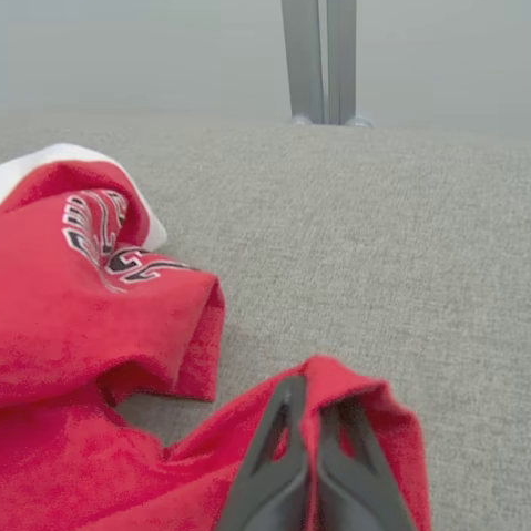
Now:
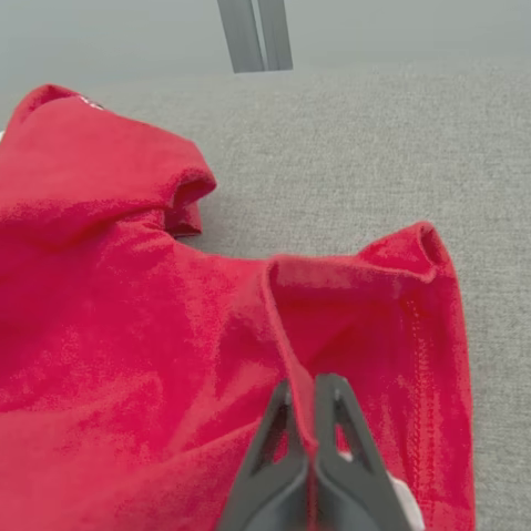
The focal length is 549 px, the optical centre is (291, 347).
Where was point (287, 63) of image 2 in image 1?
[350, 112]
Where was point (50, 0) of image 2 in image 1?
[108, 19]
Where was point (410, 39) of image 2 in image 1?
[487, 104]
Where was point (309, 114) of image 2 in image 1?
[405, 198]
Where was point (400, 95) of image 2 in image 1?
[514, 188]
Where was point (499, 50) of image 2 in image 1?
out of view
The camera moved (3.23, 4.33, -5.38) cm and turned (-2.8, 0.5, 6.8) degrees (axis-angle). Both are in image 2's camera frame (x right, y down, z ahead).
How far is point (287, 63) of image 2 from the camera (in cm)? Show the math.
Same point in image 1: (350, 112)
Lens distortion: small
With the camera's turn undone = (350, 112) rotated by (2.8, -0.5, -6.8) degrees = (316, 75)
Shift in x = 316 - 287 = 29 px
Pixels from centre = 316 - 291 = 25 px
Depth = (focal length * move right - pixels from centre * move ahead) / shift = (549 * 3.23 - 25 * (-5.38)) / 29 = (1773.27 - (-134.5)) / 29 = 1907.77 / 29 = 65.8 cm
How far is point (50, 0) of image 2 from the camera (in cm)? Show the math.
Same point in image 1: (108, 19)
Lens distortion: too large to triangulate
Estimated depth ~ 64.7 cm
